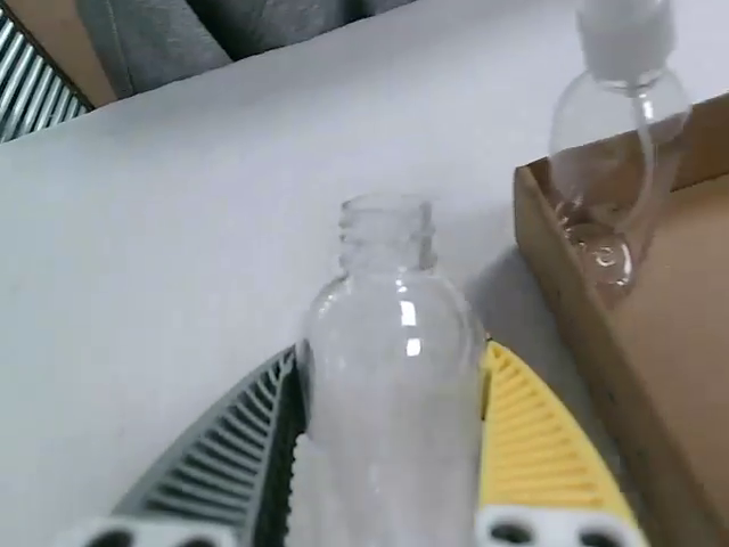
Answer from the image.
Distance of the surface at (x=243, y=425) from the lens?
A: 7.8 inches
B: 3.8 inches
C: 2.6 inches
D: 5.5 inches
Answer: B: 3.8 inches
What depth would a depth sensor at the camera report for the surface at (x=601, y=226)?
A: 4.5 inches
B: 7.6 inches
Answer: B: 7.6 inches
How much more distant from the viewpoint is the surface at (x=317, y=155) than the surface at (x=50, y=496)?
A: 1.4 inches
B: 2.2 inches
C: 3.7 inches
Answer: C: 3.7 inches
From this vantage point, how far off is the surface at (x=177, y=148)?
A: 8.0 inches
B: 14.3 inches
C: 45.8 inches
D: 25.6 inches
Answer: B: 14.3 inches
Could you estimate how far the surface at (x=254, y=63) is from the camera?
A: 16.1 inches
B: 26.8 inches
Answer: A: 16.1 inches
